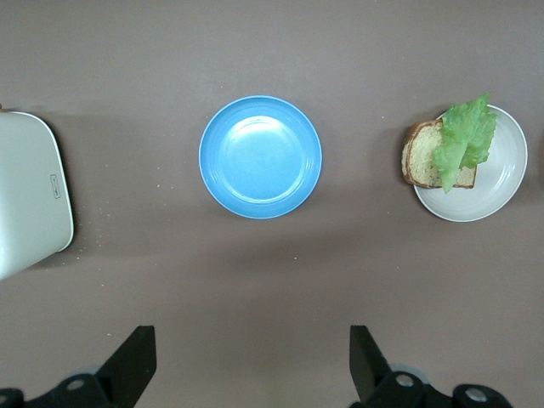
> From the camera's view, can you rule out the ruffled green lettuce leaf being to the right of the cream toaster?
no
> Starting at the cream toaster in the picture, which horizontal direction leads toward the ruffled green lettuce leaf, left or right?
right
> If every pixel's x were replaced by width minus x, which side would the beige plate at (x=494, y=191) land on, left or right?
left
